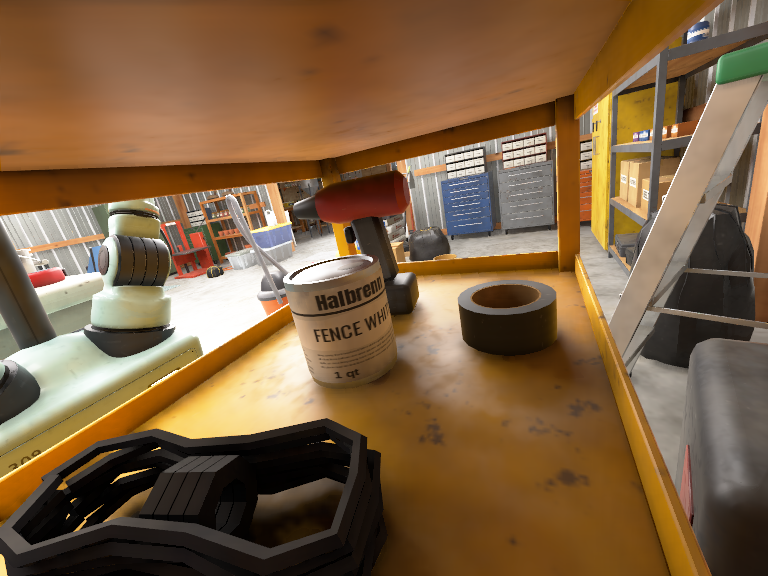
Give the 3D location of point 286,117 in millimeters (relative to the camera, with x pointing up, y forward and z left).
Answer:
(145, 274, 83)

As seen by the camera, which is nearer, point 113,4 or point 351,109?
point 113,4

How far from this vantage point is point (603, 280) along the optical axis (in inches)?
100.54

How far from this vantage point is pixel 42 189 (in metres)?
0.287

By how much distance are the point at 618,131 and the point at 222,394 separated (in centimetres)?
350.9

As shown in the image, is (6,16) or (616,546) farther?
(616,546)

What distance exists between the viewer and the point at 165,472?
7.75 inches

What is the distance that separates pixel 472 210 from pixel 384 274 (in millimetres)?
4571

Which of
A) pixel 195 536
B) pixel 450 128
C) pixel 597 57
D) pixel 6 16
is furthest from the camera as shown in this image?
pixel 450 128

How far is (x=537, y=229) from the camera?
467.7 cm

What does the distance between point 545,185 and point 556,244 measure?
98.3cm

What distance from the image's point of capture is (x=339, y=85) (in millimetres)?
219

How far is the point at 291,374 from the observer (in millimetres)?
391

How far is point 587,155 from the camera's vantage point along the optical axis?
13.524 ft

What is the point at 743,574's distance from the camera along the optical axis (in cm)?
35.8

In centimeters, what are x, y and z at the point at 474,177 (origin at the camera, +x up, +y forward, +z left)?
(157.1, 457.9, -128.6)

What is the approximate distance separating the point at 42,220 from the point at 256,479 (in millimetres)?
8291

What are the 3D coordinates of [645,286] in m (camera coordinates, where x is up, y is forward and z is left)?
(0.004, 0.939, -0.762)

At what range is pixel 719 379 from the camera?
511 millimetres

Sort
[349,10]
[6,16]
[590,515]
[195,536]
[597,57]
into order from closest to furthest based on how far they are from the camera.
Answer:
[6,16], [349,10], [195,536], [590,515], [597,57]

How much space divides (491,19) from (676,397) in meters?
1.732

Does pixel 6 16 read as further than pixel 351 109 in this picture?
No

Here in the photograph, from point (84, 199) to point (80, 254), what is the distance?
8144 millimetres
